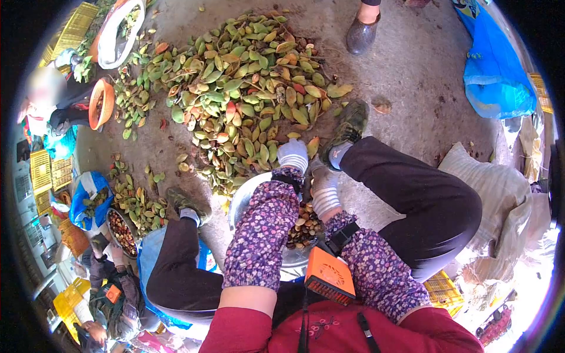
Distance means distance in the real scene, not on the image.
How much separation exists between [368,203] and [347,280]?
418 mm

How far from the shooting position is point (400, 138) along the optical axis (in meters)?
0.546

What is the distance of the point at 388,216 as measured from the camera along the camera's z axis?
24.67 inches

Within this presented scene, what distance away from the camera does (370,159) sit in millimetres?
399

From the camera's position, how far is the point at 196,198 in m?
0.686

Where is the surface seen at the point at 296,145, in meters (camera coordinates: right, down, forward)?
(0.024, -0.108, 0.487)

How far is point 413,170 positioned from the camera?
0.979 feet

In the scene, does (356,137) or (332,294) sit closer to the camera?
(332,294)

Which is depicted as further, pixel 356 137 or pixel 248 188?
pixel 248 188

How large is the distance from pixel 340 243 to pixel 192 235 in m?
0.468

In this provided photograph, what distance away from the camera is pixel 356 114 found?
49.5cm

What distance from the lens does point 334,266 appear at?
0.959 feet

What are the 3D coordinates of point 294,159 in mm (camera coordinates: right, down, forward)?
(18, -67, 462)

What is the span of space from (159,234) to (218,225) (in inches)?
11.15

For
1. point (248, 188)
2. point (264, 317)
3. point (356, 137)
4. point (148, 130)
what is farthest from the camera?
point (148, 130)

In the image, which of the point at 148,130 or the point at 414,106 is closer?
the point at 414,106

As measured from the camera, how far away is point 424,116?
1.659 ft

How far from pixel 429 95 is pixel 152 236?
128.4 centimetres

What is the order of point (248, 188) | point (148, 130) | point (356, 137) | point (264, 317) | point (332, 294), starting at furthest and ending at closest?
point (148, 130) > point (248, 188) > point (356, 137) > point (332, 294) > point (264, 317)

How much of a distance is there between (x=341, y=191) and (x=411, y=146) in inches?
12.85

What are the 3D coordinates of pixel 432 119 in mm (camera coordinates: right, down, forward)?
(568, -258, 501)

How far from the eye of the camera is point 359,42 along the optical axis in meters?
0.422

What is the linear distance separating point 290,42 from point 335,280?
616mm
